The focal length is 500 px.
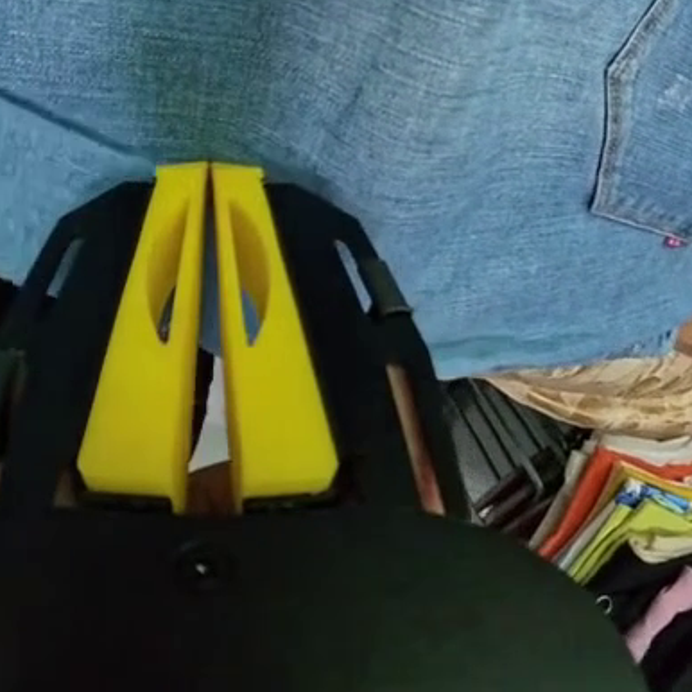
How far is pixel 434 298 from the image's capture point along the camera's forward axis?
25.3 cm

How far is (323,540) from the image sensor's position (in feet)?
0.190

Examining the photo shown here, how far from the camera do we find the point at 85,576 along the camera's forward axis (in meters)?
0.048

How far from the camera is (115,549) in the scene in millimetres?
51

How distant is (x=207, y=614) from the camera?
5.0 centimetres

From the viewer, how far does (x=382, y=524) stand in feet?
0.199

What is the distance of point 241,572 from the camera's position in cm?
5.4
